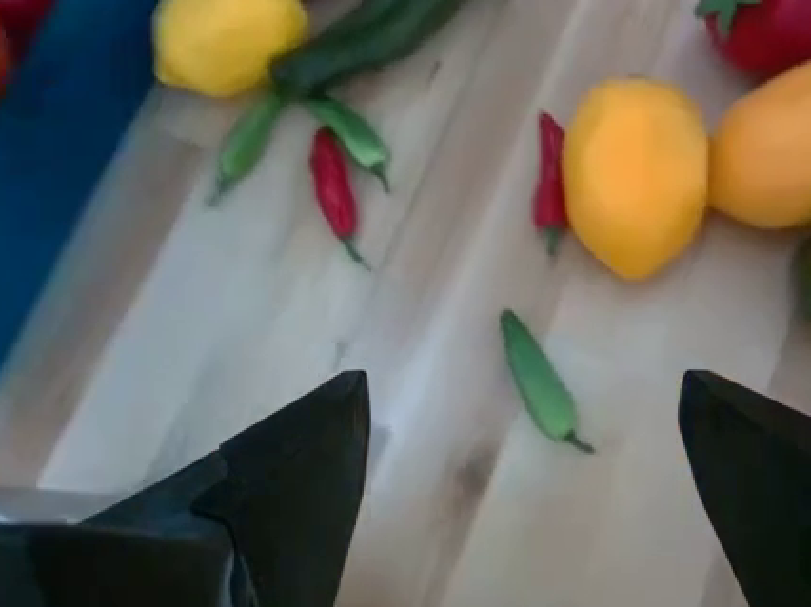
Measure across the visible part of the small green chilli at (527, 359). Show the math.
Real size ≈ 5.8 cm
Endpoints: (503, 311), (569, 443)
Apparent size = √((569 - 503)² + (443 - 311)²) = 148 px
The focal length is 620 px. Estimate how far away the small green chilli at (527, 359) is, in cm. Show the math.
Depth = focal length × real size / apparent size = 620 × 5.8 / 148 = 24.3 cm
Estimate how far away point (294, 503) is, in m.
0.07
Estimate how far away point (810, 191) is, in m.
0.22
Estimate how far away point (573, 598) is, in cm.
23.0
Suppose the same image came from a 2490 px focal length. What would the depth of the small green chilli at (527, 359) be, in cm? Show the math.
Depth = focal length × real size / apparent size = 2490 × 5.8 / 148 = 97.6 cm
